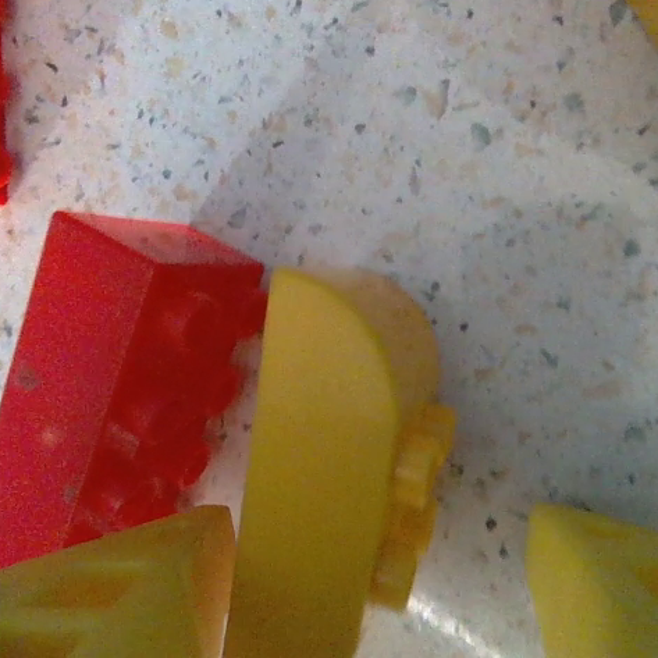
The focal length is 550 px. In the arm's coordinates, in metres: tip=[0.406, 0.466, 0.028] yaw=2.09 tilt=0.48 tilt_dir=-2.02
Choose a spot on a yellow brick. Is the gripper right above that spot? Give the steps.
Yellow brick: at (327, 463)
Spot straight below the gripper: (378, 532)
Gap right in the image ≈ 0.001 m
Gap up in the image ≈ 0.020 m
Image right, in the arm's axes = (cos(yaw), sin(yaw)) = (cos(2.09), sin(2.09)) = (-0.496, 0.868)
Image up, in the arm's axes = (-sin(yaw), cos(yaw)) = (-0.868, -0.496)
Move = gap right * image right + gap up * image up = 0.001 * (-0.496, 0.868) + 0.020 * (-0.868, -0.496) = (-0.018, -0.009) m
New position = tip + move = (0.406, 0.466) + (-0.018, -0.009) = (0.388, 0.457) m
Distance to move = sqrt((-0.018)^2 + (-0.009)^2) = 0.02012 m
Lined up (within 0.02 m)? 0.02012 >= 0.02, so no
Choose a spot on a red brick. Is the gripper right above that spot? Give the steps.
Red brick: at (105, 394)
Spot straight below the gripper: (378, 532)
Gap right in the image ≈ -0.033 m
Gap up in the image ≈ 0.027 m
Image right, in the arm's axes = (cos(yaw), sin(yaw)) = (cos(2.09), sin(2.09)) = (-0.496, 0.868)
Image up, in the arm's axes = (-sin(yaw), cos(yaw)) = (-0.868, -0.496)
Move = gap right * image right + gap up * image up = -0.033 * (-0.496, 0.868) + 0.027 * (-0.868, -0.496) = (-0.007, -0.042) m
New position = tip + move = (0.406, 0.466) + (-0.007, -0.042) = (0.399, 0.424) m
Distance to move = sqrt((-0.007)^2 + (-0.042)^2) = 0.043 m
Lined up (within 0.02 m)? 0.043 >= 0.02, so no
